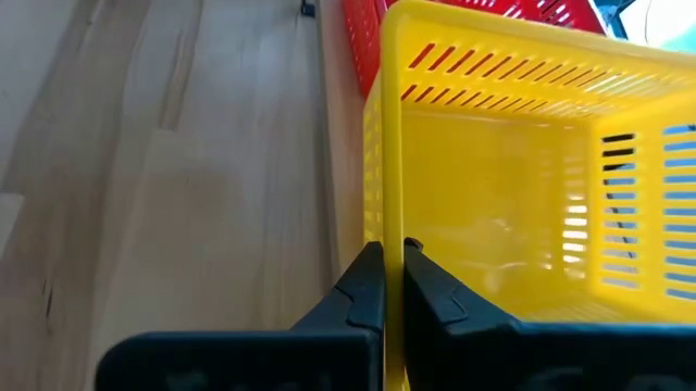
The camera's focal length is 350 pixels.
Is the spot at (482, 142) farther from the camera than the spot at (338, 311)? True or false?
True.
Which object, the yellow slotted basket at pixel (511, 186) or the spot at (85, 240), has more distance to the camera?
yellow slotted basket at pixel (511, 186)
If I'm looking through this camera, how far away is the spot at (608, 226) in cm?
19.8
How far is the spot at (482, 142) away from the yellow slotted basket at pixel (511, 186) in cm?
2.9
